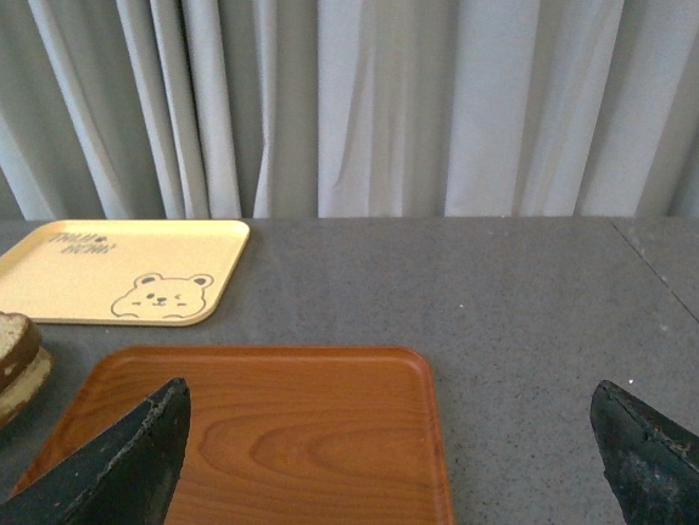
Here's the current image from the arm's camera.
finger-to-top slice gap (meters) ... 0.39
